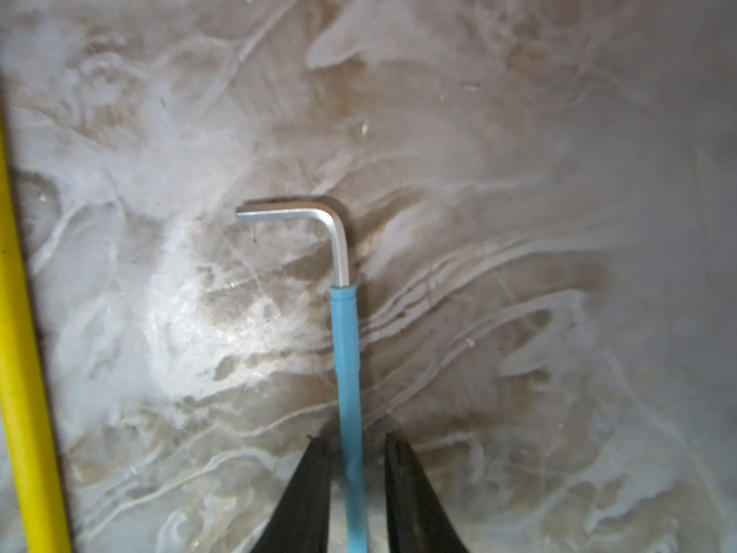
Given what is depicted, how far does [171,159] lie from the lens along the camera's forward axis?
81mm

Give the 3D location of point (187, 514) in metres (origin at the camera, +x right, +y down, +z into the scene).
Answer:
(-0.060, 0.073, 0.101)

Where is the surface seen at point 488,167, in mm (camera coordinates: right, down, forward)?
(31, -26, 81)

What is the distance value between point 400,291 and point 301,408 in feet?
0.148

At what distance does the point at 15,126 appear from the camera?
0.259 feet

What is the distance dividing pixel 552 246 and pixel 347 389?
6.7cm

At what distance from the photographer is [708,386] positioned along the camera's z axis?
0.302 feet

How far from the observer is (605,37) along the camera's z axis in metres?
0.076

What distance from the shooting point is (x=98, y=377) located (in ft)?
0.302

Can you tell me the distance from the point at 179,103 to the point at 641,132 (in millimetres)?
118

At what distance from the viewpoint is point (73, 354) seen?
0.091 meters

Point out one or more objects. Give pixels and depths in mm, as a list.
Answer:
- grey-white marble-patterned desktop (546, 239): 85 mm

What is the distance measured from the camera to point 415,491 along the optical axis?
0.071 m

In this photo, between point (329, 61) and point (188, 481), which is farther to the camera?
point (188, 481)

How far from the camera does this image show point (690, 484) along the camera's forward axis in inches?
3.86

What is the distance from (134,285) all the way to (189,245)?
0.020 m
